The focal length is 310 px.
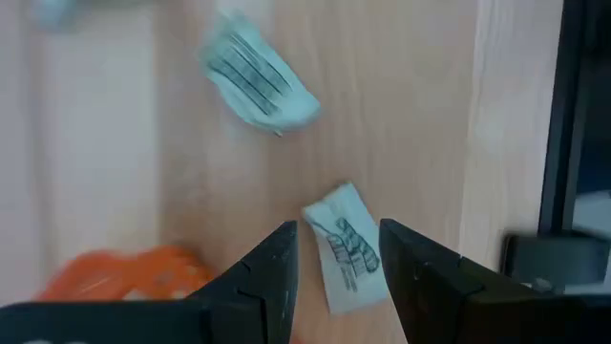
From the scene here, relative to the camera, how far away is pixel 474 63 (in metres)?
0.141

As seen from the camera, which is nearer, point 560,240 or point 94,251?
point 94,251

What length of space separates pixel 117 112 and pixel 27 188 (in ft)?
0.151

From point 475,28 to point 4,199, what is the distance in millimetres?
210

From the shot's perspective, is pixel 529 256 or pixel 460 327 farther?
pixel 529 256

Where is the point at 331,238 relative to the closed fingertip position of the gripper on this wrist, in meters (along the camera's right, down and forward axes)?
(0.000, 0.009, 0.029)

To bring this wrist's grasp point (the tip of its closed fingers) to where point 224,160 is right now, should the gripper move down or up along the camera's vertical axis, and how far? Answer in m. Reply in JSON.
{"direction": "up", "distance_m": 0.025}

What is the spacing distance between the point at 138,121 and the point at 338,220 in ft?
0.304

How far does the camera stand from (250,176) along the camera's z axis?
0.131m

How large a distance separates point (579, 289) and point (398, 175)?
0.108 m

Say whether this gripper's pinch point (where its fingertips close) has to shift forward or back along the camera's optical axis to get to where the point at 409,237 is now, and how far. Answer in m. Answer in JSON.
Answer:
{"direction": "back", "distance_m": 0.020}

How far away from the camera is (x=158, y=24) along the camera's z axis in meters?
0.121

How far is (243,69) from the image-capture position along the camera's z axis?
0.122 meters

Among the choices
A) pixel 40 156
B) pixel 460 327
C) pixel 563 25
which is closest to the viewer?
pixel 460 327

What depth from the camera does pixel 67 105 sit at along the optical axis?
4.68 inches

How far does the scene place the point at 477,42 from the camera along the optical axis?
140mm

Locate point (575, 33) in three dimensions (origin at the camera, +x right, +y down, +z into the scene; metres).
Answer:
(0.126, -0.067, 0.145)

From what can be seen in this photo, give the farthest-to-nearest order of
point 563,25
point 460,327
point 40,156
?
1. point 563,25
2. point 40,156
3. point 460,327

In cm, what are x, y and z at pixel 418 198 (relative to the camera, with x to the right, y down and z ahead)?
(5.1, 1.1, 14.3)

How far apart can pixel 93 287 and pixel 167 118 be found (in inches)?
2.92

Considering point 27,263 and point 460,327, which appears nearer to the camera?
point 460,327

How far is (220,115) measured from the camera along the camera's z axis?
12.7 cm

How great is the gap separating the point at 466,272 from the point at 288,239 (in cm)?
4.5

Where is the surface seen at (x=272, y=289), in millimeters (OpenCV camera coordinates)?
(-7, 24, 65)

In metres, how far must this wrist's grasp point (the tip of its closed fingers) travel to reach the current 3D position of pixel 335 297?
0.050

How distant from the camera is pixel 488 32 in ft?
0.461

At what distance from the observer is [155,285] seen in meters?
0.125
